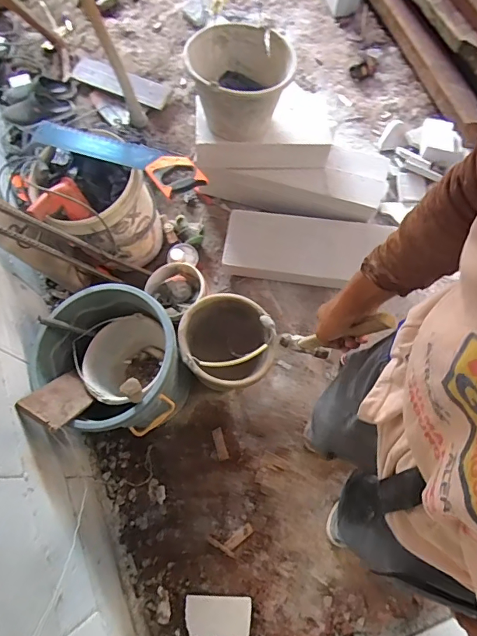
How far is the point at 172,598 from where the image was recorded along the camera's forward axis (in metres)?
1.262

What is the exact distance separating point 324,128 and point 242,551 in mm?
1325

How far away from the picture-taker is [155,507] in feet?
4.481

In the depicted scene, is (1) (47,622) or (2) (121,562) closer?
(1) (47,622)

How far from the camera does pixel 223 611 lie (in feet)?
4.021

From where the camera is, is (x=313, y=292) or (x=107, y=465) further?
(x=313, y=292)

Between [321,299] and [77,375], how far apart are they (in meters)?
0.821

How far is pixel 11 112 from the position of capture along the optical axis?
165.0 centimetres

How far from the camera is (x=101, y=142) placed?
129.0cm

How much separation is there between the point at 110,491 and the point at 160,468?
0.518 ft

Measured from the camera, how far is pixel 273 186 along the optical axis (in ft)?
4.716

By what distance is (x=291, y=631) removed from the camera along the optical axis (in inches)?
48.16

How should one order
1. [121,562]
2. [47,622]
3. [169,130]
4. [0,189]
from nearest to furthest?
[47,622]
[121,562]
[0,189]
[169,130]

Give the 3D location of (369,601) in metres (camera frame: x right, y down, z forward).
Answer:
(0.359, 0.776, 1.237)

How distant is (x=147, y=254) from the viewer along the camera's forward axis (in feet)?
4.929

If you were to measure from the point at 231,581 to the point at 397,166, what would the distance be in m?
1.498

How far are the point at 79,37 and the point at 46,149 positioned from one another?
0.853 metres

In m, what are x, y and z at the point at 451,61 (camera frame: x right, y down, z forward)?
(0.845, -1.019, 1.794)

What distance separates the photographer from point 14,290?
1289mm

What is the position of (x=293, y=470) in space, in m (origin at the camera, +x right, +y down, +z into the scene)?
(0.161, 0.451, 1.335)

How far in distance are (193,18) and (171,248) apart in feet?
3.534

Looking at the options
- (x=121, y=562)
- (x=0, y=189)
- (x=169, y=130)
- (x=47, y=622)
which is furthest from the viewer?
(x=169, y=130)

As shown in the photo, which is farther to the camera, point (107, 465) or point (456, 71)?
point (456, 71)
